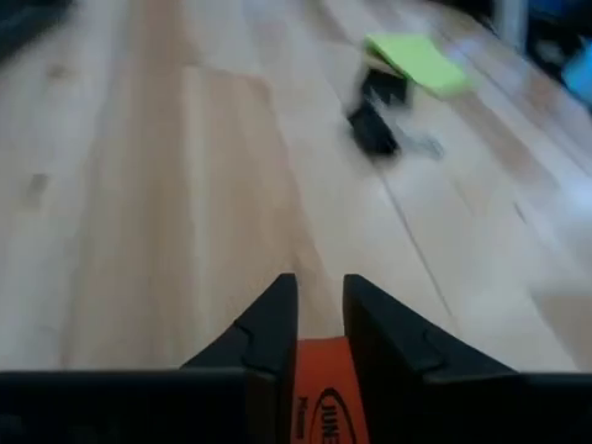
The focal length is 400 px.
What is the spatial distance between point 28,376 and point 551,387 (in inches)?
1.83

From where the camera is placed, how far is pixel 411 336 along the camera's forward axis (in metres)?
0.070

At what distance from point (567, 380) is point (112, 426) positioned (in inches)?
1.61

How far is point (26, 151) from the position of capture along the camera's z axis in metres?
0.159

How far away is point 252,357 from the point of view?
0.063m

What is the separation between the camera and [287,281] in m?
0.100

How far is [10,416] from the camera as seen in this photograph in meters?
0.034

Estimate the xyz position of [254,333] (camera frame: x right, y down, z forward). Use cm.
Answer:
(-0.7, 2.0, 7.1)

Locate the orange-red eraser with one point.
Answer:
[323,394]

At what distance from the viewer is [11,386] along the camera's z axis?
0.034m

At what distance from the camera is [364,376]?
0.280ft

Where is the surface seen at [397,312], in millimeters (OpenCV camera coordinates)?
(21, 18, 81)

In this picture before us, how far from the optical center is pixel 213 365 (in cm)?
6.0
